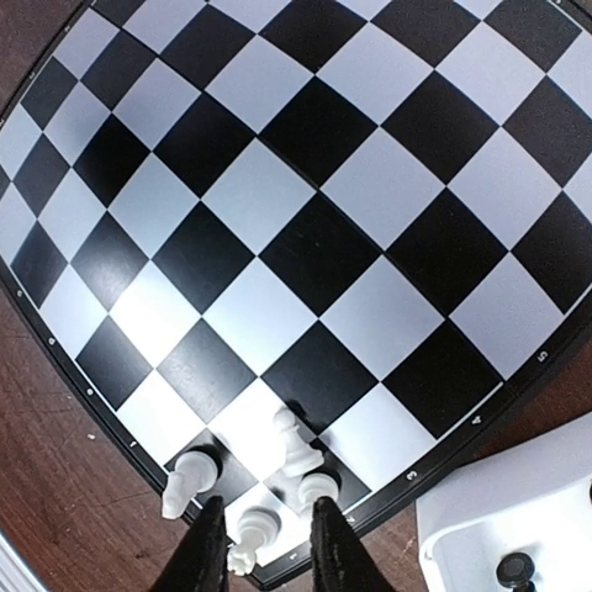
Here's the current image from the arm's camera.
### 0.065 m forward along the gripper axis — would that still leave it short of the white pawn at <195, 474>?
no

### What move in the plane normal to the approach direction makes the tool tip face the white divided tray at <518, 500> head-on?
That's 0.081 m right and 0.017 m down.

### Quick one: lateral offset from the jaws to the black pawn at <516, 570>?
Roughly 0.107 m right.

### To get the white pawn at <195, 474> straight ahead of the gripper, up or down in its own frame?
It's down.

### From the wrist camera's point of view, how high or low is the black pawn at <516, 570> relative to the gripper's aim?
Moving 0.074 m down aligns it.

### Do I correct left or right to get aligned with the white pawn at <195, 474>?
Looks like left.

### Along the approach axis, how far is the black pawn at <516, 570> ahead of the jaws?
Something like 0.009 m.

